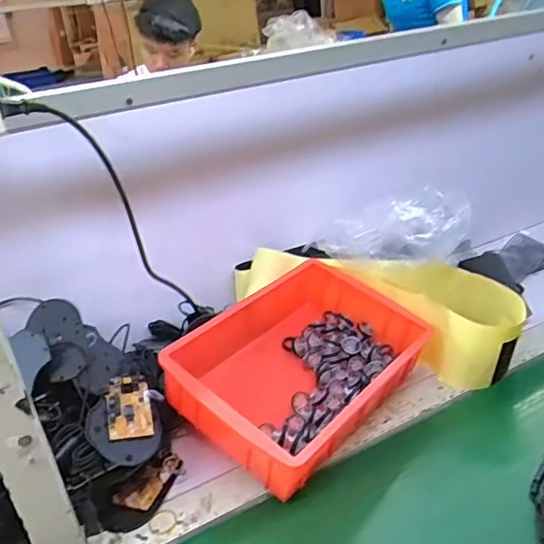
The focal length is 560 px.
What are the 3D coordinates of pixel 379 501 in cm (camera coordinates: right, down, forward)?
(12.4, 26.7, 64.5)

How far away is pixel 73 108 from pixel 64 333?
44.2 centimetres

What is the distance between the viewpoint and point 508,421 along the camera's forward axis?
0.699 meters

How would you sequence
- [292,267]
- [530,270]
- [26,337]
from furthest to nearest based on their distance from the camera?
[530,270] > [292,267] > [26,337]

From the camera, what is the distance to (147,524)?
570mm

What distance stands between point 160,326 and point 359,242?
11.94 inches

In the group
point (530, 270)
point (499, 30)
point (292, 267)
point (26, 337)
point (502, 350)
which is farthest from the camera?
point (499, 30)

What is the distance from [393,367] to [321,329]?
4.64 inches

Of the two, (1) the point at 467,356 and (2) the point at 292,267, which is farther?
(2) the point at 292,267

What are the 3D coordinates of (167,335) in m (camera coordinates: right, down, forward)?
(-0.146, 0.088, 0.773)

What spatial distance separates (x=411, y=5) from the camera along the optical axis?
2.354 meters

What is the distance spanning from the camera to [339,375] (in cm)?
69.9

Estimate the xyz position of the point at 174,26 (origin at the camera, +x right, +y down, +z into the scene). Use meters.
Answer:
(-0.263, -0.663, 1.502)

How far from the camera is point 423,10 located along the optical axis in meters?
2.305

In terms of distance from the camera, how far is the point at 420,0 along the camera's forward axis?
229.7 cm

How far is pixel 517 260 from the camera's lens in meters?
0.977

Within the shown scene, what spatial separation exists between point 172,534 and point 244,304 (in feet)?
0.898

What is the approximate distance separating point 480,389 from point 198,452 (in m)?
0.353

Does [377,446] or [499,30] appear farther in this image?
[499,30]

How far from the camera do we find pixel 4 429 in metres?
0.439

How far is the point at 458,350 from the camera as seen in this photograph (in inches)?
26.90

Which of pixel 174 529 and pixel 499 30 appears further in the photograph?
pixel 499 30

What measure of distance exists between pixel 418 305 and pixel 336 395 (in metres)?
0.162
